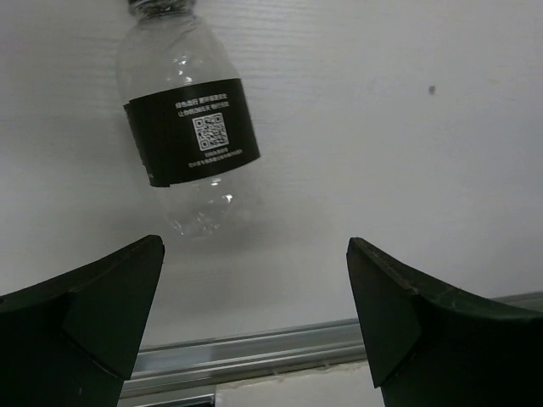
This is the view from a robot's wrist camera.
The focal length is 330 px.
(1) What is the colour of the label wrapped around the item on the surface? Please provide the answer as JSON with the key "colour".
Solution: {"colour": "black"}
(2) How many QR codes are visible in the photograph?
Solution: One QR code.
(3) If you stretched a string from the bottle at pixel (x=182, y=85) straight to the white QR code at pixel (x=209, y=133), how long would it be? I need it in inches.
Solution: 0.9
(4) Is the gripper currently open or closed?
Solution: The gripper is open.
